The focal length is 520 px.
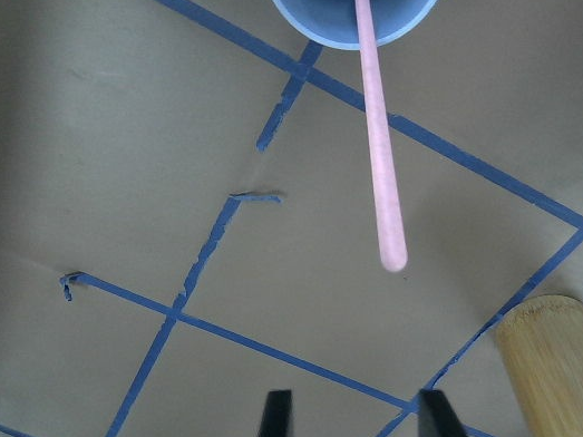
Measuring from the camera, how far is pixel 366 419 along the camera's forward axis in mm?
507

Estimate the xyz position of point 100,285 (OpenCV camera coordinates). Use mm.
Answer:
(-159, 56, 439)

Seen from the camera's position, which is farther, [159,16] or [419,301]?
[419,301]

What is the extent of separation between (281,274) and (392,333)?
0.374 feet

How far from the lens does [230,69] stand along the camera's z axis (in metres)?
0.340

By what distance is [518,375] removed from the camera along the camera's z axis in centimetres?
38.8

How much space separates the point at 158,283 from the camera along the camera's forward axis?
434 mm

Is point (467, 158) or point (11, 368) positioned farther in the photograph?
point (11, 368)

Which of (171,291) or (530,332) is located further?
(171,291)

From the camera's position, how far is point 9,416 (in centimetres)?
53.4

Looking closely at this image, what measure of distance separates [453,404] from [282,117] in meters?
0.325

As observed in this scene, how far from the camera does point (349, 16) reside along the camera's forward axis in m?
0.265

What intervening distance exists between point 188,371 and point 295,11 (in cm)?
36.2

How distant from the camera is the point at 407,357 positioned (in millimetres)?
460

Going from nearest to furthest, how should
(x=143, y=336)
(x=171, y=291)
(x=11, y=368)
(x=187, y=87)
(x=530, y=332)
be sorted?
(x=187, y=87), (x=530, y=332), (x=171, y=291), (x=143, y=336), (x=11, y=368)

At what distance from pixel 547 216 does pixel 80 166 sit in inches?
13.58

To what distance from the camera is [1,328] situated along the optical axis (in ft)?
1.545

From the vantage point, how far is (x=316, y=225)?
39.6cm

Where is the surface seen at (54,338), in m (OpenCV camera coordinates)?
(-0.213, 0.108, 0.474)

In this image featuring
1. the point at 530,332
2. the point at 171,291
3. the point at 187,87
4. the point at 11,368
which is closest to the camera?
the point at 187,87

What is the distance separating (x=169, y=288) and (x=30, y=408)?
0.227 m

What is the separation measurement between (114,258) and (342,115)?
0.217 m

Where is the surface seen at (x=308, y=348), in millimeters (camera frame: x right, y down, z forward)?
(15, 116, 461)
